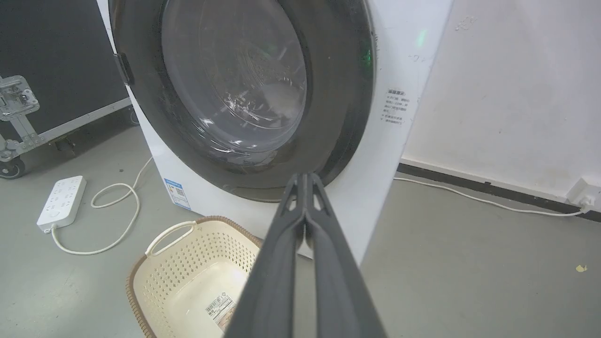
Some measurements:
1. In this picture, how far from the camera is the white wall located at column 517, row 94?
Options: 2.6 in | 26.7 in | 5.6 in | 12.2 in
26.7 in
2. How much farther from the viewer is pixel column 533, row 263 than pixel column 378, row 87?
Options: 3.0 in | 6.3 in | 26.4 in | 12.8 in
12.8 in
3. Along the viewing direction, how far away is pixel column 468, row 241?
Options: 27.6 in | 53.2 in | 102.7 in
27.6 in
